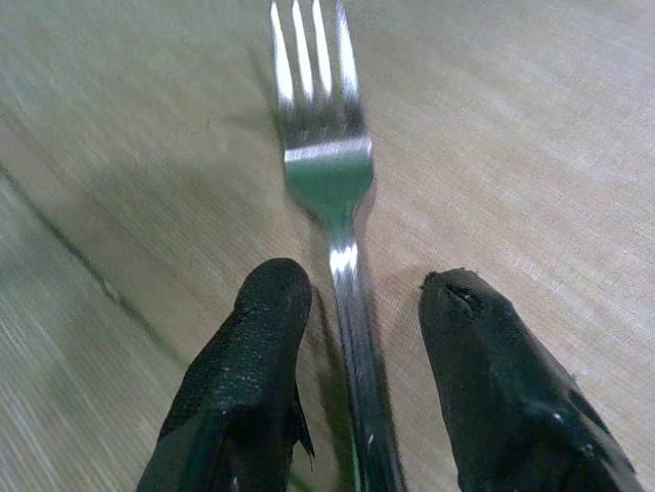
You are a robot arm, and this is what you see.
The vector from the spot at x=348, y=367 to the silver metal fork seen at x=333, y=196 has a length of 5 centimetres.
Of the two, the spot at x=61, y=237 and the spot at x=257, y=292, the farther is the spot at x=61, y=237.
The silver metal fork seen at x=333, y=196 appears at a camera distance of 12 centimetres.
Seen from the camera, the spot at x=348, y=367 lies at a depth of 10 centimetres.
